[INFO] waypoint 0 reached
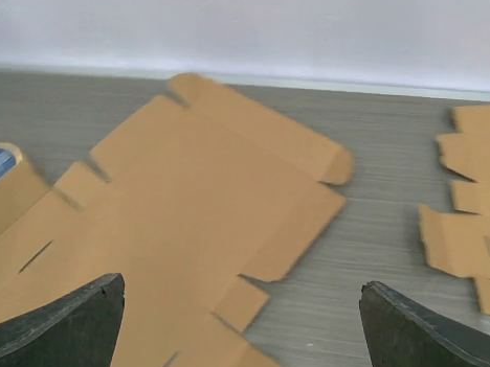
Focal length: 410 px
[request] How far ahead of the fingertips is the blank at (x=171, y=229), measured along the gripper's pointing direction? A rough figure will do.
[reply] approximately 11 inches
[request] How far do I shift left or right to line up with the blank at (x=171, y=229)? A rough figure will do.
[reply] left 4 inches
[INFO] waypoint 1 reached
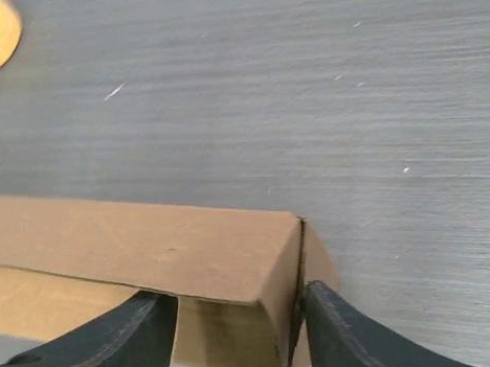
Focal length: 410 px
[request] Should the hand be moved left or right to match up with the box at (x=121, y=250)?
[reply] left
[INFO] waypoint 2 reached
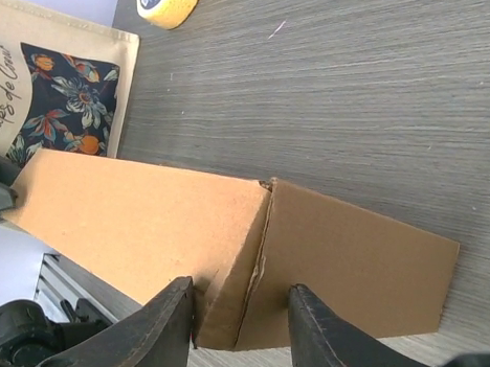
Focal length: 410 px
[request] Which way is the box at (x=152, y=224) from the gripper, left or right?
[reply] left
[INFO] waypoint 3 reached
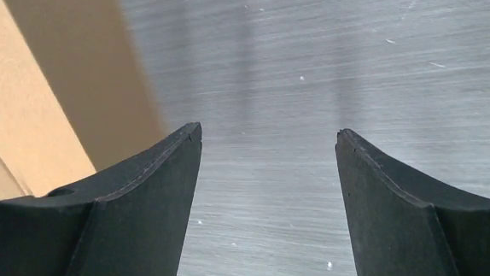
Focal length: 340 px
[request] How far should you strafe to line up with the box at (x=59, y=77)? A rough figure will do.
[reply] left 5 inches
